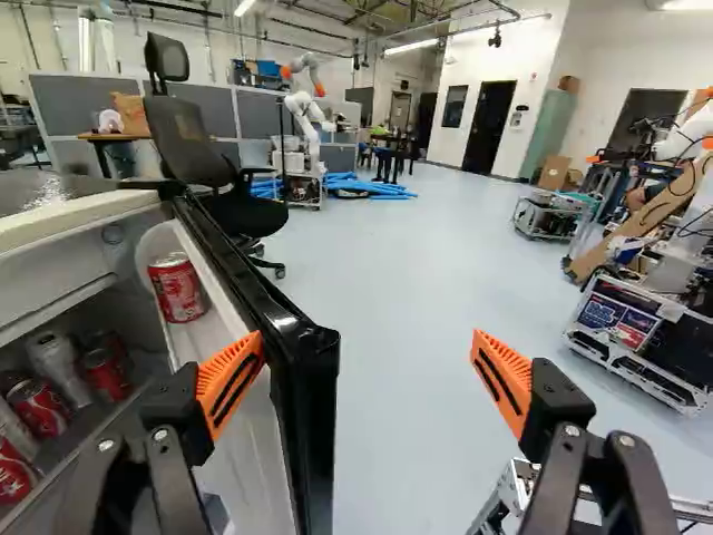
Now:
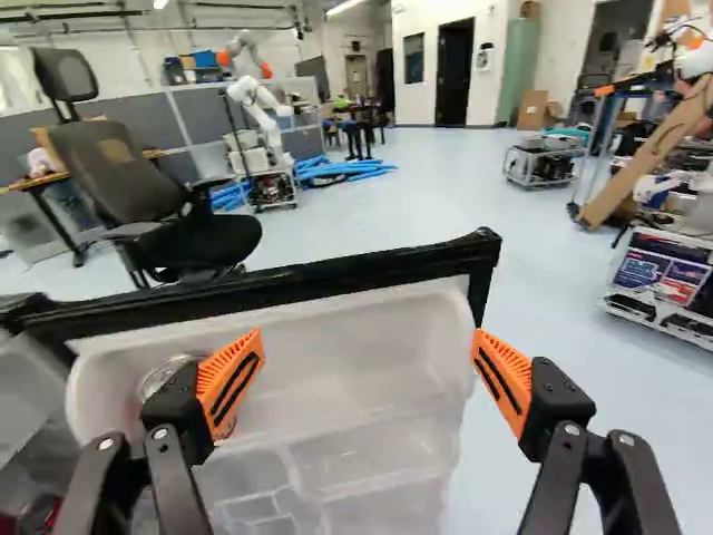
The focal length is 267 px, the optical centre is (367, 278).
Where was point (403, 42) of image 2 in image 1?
[448, 91]
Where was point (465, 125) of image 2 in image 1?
[489, 174]
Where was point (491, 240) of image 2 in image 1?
moved
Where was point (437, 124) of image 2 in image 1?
[463, 167]
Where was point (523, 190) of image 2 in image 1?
[526, 239]
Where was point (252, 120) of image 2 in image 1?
[299, 129]
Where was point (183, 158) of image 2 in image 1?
[231, 147]
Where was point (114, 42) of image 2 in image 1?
[191, 36]
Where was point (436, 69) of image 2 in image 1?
[472, 119]
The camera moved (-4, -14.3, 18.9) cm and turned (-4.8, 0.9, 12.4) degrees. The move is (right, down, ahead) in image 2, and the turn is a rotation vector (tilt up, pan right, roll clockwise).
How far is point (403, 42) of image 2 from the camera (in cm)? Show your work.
Match in image 1: (448, 91)
Lens distortion: small
Corrected for the turn = (448, 91) rotated by (4.8, -0.9, -12.4) degrees = (402, 43)
Disparity in x = 402 - 403 = -1 px, too small to triangulate
Depth by eye ≈ 665.9 cm
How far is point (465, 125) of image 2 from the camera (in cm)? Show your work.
Match in image 1: (489, 174)
Lens distortion: small
Corrected for the turn = (489, 174) rotated by (4.8, -0.9, -12.4) degrees = (460, 124)
Disparity in x = 460 - 465 = -5 px, too small to triangulate
Depth by eye ≈ 653.2 cm
